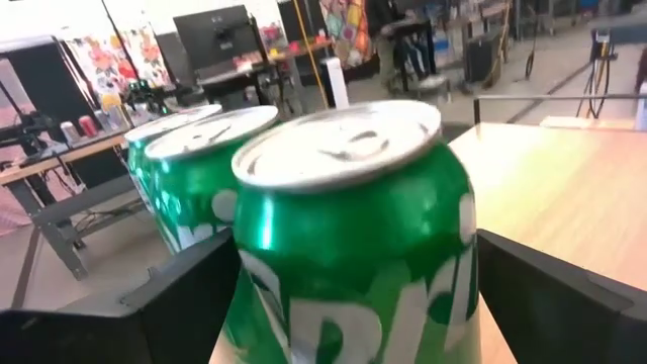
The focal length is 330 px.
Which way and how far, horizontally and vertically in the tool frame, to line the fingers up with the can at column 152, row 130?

Go 10.0 cm to the left and 2.5 cm up.

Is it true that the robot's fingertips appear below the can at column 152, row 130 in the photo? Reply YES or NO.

YES.

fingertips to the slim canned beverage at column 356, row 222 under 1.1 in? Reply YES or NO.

NO.

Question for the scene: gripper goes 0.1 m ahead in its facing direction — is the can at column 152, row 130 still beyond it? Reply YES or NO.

NO.

